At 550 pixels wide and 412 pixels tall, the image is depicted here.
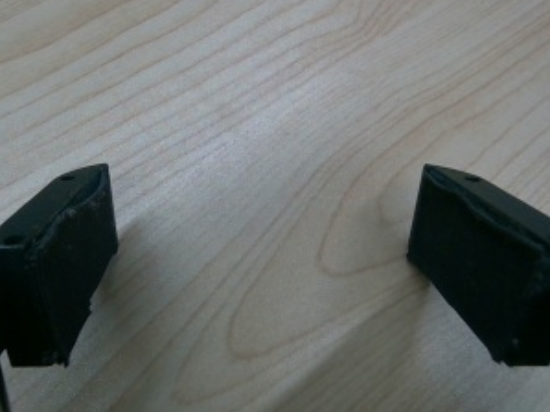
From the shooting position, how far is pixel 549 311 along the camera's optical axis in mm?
65

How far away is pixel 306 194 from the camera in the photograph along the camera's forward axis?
0.108 meters

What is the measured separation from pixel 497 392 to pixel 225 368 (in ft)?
0.197

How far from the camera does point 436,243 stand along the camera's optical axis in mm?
85

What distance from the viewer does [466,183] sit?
8.1 cm

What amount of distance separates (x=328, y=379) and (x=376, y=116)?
0.074 m

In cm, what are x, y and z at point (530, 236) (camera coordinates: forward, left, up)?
(6.5, -3.9, -0.5)

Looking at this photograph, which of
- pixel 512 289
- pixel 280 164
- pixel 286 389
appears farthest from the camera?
pixel 280 164

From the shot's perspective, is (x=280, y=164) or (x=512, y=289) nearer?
(x=512, y=289)

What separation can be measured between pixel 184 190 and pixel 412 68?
3.21 inches

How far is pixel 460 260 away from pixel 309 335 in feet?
0.119

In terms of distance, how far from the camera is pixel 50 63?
118mm

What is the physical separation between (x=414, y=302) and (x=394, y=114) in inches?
2.15

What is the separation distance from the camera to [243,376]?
8.7cm

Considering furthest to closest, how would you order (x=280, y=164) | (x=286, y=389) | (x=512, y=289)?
(x=280, y=164)
(x=286, y=389)
(x=512, y=289)

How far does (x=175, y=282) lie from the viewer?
94 mm

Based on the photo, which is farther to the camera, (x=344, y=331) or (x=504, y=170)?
(x=504, y=170)

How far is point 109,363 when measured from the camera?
0.282 feet

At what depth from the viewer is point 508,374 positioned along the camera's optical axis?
0.311ft

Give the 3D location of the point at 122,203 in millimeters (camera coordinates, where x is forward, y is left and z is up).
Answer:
(102, 41, 1)

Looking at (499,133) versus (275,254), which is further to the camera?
(499,133)

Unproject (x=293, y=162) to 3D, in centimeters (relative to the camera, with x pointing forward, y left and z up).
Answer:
(11.1, -0.5, 1.2)

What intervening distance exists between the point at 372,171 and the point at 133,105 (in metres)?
0.071
